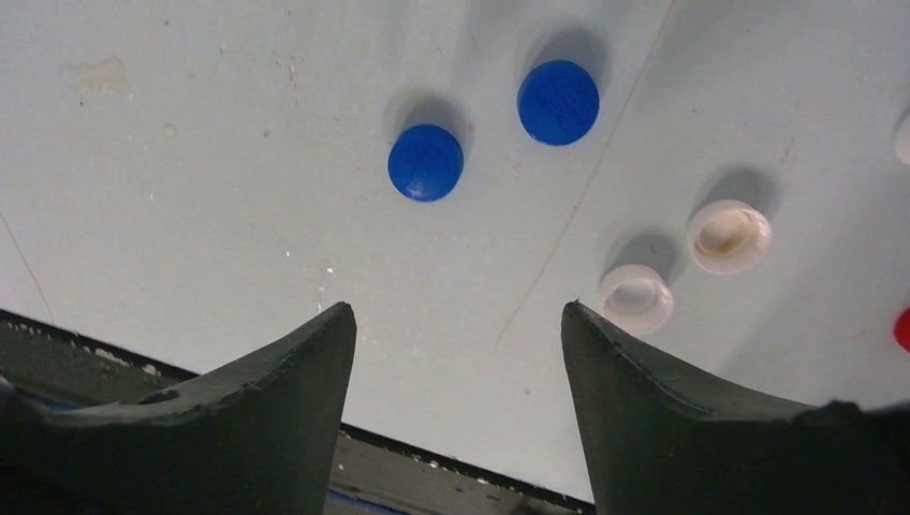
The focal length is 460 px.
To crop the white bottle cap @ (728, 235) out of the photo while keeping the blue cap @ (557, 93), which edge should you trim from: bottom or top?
bottom

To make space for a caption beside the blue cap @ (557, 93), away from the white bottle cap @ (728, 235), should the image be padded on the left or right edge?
left

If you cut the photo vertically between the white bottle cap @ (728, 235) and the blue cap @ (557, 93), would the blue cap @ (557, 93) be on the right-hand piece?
no

